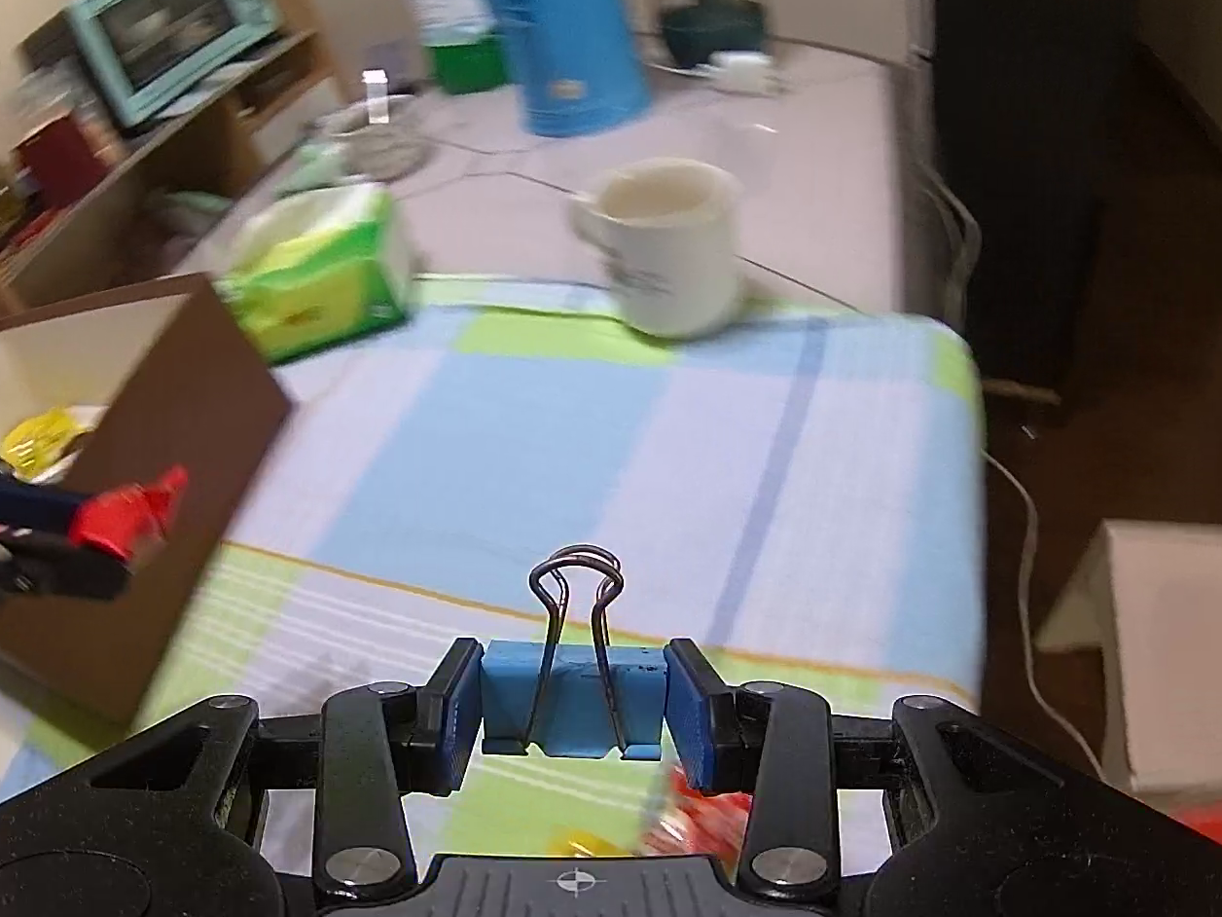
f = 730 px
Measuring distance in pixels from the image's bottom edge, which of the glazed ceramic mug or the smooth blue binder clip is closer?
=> the smooth blue binder clip
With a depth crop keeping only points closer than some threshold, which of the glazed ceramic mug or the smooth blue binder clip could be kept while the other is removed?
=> the smooth blue binder clip
